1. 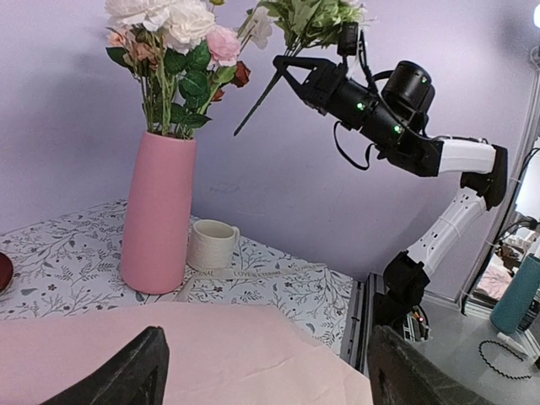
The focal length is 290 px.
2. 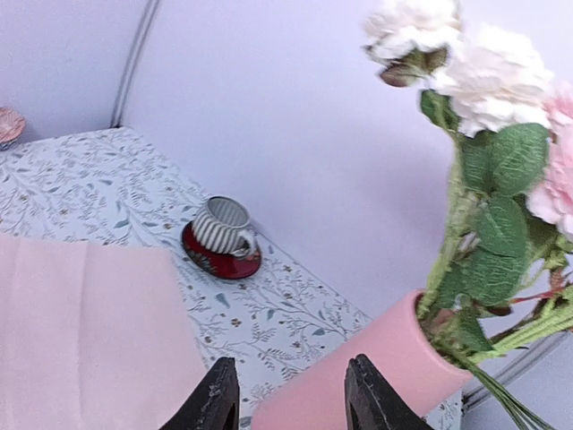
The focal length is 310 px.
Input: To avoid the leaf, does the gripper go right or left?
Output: Left.
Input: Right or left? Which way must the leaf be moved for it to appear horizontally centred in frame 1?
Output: Right.
